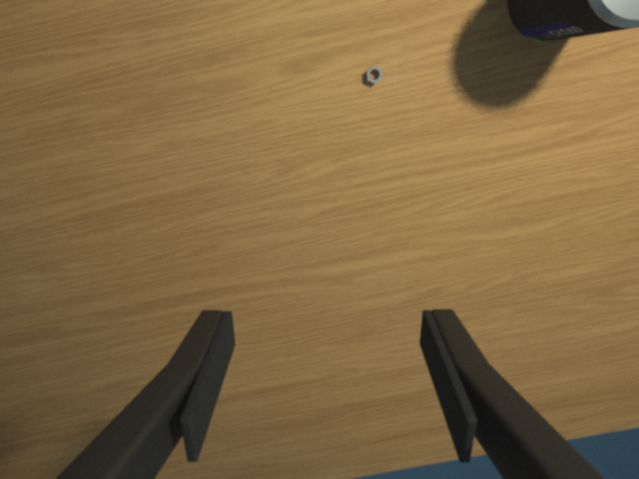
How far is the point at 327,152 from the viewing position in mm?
387

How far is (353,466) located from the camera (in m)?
0.531

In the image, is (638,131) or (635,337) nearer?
(638,131)

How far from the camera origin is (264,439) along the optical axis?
1.674ft

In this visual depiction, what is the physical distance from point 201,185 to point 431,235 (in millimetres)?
232

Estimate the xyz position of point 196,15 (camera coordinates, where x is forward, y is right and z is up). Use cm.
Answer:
(34.4, -10.2, 18.5)

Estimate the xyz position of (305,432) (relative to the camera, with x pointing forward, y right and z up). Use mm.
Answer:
(508, -17, -236)

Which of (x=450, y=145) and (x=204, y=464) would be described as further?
(x=204, y=464)

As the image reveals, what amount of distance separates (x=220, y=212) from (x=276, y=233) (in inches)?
2.29

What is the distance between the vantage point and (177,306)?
0.441 meters

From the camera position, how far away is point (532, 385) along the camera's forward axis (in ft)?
1.615

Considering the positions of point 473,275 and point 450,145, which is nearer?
point 450,145

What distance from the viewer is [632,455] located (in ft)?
4.830

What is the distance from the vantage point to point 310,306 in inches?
17.54

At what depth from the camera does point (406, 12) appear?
13.69 inches

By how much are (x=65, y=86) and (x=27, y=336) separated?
271 millimetres

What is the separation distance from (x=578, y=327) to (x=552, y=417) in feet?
0.421
